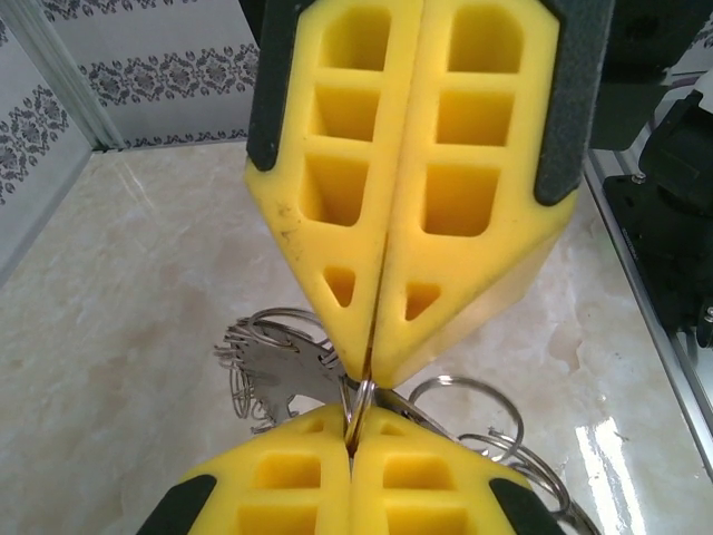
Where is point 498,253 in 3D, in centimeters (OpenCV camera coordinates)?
(2.1, -0.2, 6.1)

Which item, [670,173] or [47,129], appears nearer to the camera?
[670,173]

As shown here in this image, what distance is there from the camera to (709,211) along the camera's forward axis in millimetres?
341

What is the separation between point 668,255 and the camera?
0.41 metres

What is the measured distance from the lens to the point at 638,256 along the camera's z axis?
424mm

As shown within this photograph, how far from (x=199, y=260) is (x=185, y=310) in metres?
0.07

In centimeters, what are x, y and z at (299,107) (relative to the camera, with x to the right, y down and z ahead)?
(-0.8, -2.6, 6.9)

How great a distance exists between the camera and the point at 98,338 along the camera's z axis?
1.512 feet

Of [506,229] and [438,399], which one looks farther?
[438,399]

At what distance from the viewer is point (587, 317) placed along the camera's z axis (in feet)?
1.30

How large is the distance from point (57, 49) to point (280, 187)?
2.551 ft

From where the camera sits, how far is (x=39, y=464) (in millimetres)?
382

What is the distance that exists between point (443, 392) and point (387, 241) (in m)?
0.33

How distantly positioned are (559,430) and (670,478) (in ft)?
0.25

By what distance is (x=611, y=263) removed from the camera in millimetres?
430

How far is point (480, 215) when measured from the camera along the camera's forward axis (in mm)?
70

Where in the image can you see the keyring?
(357, 405)

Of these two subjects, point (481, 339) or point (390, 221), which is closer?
point (390, 221)
